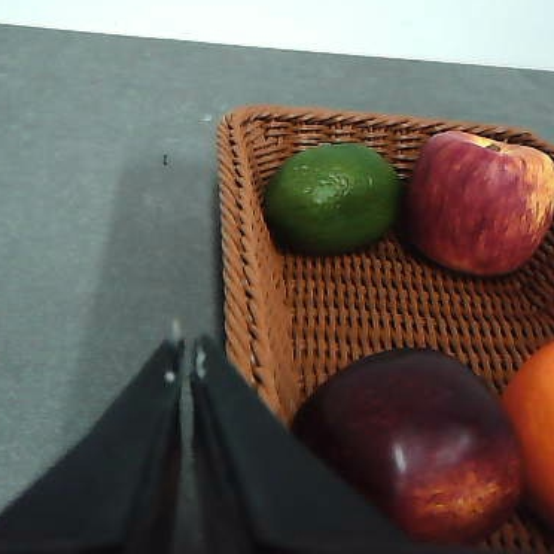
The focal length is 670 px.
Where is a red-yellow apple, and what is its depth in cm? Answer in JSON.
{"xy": [480, 195], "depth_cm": 32.7}
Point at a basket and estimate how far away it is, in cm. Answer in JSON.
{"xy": [301, 314], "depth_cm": 32.3}
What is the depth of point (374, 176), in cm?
35.0
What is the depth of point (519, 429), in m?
0.221
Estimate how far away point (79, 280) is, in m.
0.349
